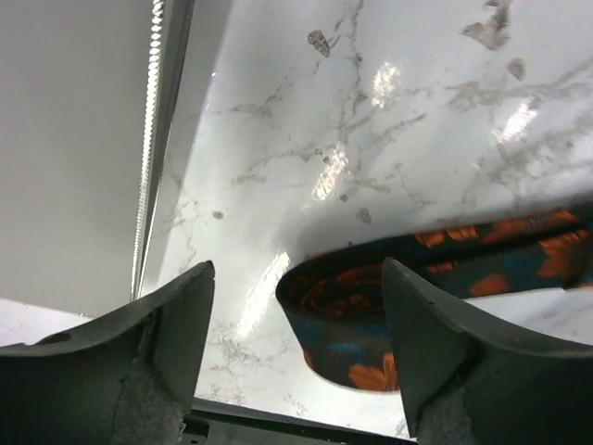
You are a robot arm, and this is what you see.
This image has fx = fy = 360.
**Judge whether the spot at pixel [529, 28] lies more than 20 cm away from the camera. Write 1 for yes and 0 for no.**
0

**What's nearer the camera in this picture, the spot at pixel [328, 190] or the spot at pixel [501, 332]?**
spot at pixel [501, 332]

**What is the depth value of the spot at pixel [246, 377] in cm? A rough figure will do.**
28

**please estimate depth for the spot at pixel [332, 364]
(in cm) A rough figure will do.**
18

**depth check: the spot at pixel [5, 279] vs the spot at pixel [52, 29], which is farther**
spot at pixel [5, 279]

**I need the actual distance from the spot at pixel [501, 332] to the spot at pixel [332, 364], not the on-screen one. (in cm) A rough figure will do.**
12

